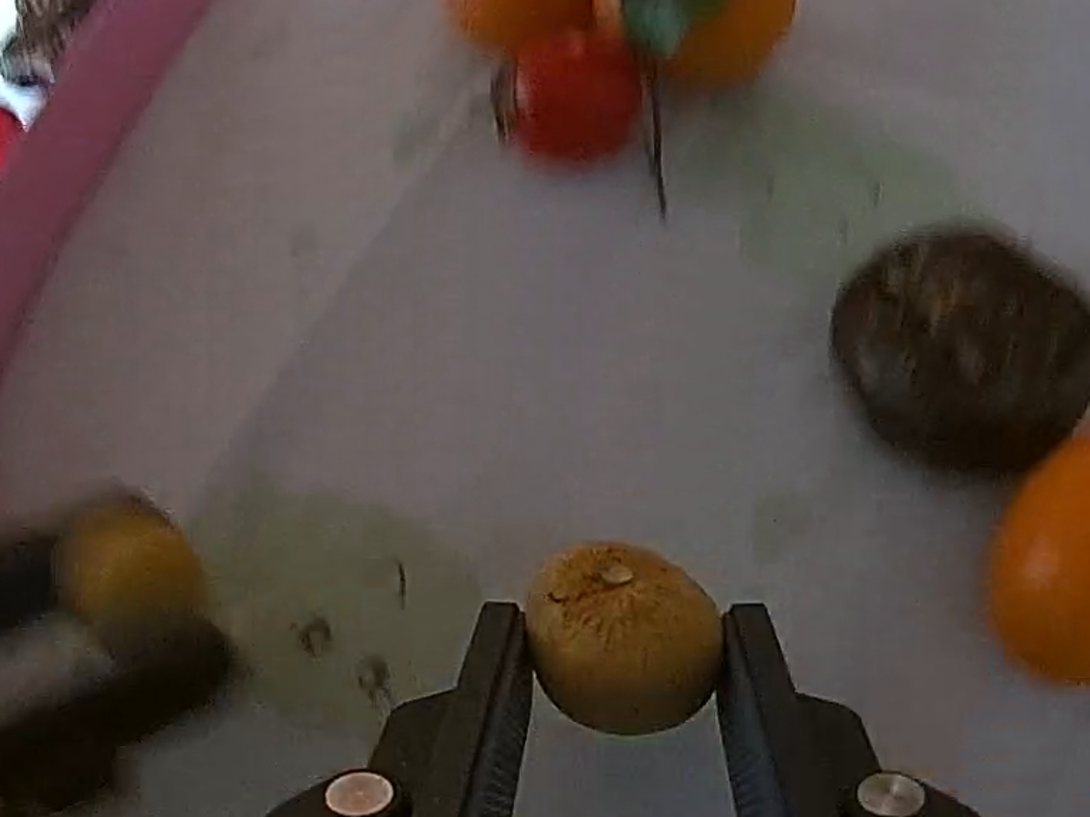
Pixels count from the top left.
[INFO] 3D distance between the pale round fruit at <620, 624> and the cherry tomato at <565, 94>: 10.4cm
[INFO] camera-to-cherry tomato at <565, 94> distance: 16.2cm
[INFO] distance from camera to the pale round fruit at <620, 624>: 10.7cm
